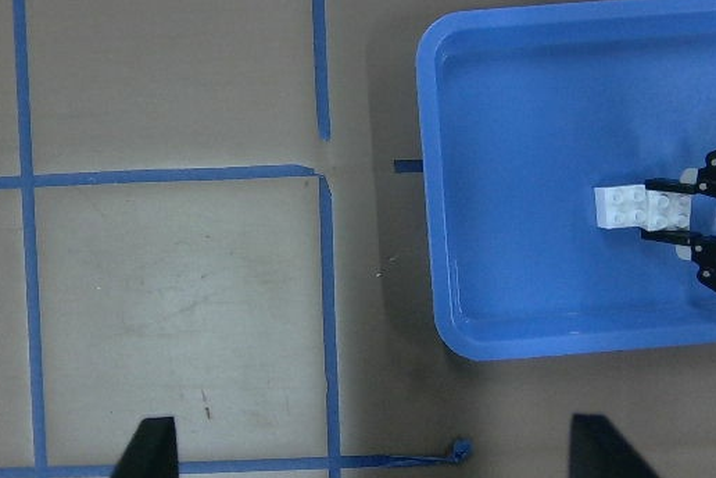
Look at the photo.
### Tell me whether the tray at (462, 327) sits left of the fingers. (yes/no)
no

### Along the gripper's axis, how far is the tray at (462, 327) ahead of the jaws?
0.333m in the pointing direction.

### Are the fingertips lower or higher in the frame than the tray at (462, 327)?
The fingertips are lower in the frame.

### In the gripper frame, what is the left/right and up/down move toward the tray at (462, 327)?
Move the gripper 0.090m to the right and 0.086m down.

